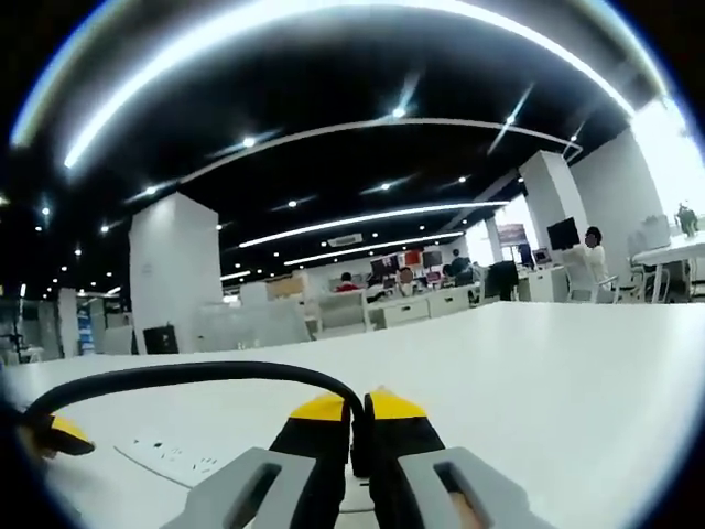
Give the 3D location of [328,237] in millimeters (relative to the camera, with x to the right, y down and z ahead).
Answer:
(-570, -885, 4833)

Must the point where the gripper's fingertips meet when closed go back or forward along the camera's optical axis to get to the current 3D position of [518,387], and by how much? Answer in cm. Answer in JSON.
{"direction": "forward", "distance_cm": 4.2}

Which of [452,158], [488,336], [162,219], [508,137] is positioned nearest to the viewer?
[488,336]

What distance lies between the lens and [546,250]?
8.192 feet

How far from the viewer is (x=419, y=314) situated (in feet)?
6.59

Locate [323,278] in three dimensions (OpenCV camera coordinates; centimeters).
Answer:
(-70.3, -2.7, 500.6)

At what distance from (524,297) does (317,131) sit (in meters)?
2.89

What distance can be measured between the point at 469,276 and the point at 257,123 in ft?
10.79

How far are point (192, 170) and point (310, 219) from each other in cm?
281.8

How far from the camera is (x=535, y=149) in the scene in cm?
277.8

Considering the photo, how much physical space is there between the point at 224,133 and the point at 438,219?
4479mm

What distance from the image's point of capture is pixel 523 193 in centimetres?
417.1

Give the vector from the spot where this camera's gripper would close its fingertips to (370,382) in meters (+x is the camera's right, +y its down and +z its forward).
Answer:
(0.009, 0.084, 0.166)

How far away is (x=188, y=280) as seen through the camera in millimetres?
2294

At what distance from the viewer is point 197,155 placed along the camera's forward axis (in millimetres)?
2186

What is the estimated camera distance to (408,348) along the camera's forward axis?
0.43 metres

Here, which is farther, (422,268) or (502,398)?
(422,268)

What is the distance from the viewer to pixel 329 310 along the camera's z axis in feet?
6.54

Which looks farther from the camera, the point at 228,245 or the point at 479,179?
the point at 228,245

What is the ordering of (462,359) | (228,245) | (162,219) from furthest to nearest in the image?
(228,245)
(162,219)
(462,359)

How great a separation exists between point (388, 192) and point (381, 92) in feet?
8.24

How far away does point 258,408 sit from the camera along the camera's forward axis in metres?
0.24

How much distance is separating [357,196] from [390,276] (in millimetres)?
1722

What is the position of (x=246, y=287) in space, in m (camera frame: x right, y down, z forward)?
(-1.062, 0.073, 2.085)

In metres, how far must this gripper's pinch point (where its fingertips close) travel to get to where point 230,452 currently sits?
0.16

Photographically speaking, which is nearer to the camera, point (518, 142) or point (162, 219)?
point (162, 219)

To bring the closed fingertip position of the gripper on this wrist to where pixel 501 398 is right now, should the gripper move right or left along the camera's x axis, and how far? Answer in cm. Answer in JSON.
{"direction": "right", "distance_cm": 12.3}
